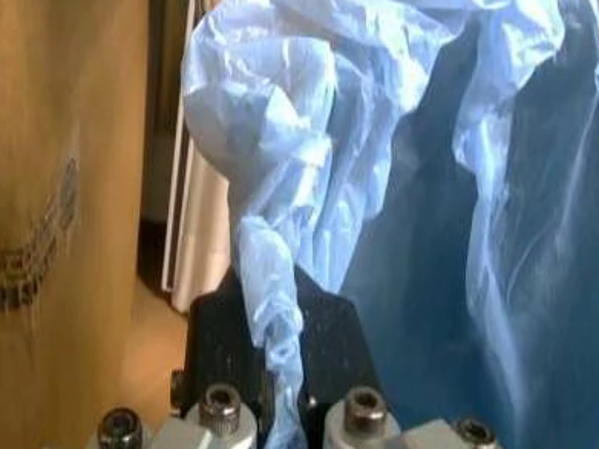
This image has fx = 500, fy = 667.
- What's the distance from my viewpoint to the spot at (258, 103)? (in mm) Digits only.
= 113
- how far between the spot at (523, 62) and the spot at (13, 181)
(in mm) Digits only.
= 162
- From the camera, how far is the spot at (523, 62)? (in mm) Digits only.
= 149
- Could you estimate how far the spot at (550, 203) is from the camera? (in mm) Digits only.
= 192
